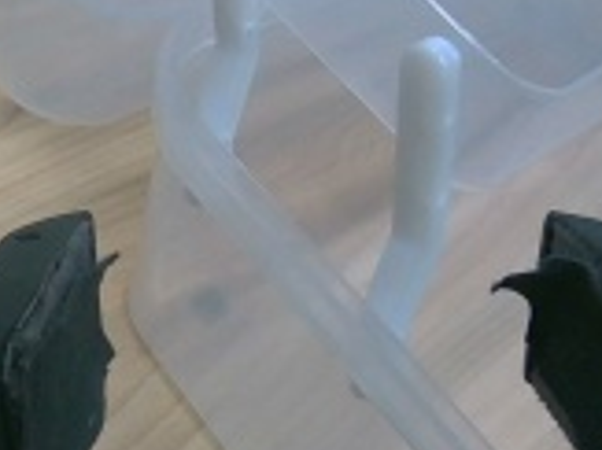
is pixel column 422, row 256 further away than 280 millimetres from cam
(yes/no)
No.
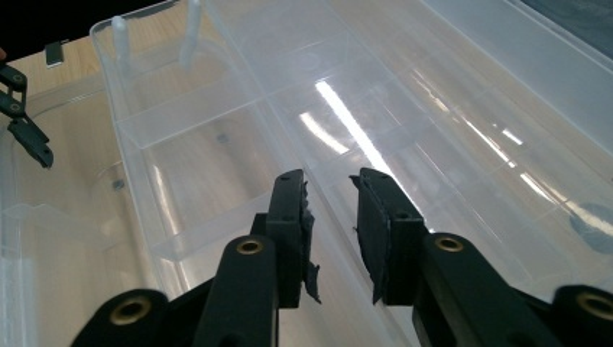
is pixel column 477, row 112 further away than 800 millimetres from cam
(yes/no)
No.
